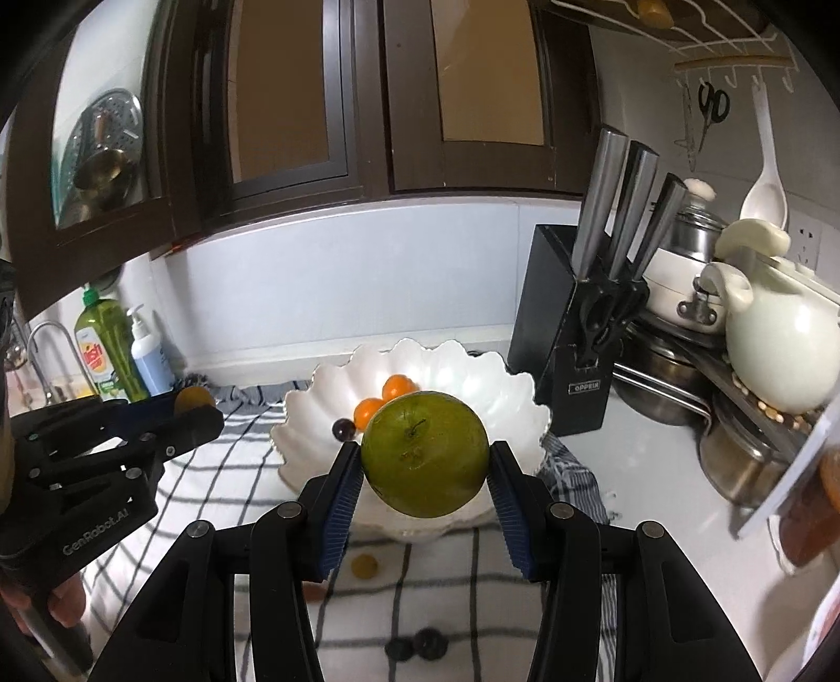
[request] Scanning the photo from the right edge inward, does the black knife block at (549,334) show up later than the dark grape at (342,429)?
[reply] No
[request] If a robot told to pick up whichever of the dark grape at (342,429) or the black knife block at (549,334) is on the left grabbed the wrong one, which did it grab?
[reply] The black knife block
